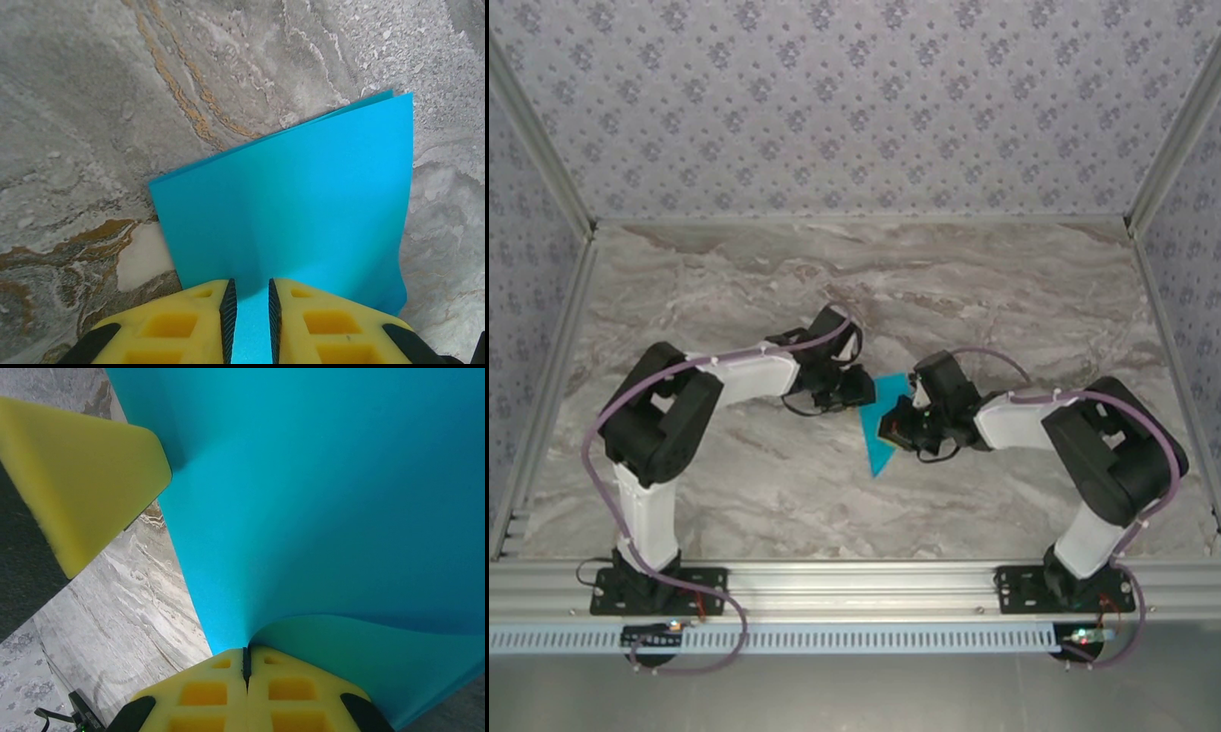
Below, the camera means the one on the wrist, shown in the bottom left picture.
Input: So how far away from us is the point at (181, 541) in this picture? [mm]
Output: Somewhere near 103 millimeters.
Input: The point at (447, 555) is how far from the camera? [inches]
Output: Estimated at 1.9 inches.
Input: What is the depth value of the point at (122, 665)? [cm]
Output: Somewhere near 21.2 centimeters.
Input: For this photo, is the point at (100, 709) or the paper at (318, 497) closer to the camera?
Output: The paper at (318, 497) is nearer the lens.
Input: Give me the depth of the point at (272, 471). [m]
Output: I'd estimate 0.067 meters.
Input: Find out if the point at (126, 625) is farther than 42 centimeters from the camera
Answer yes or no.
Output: no
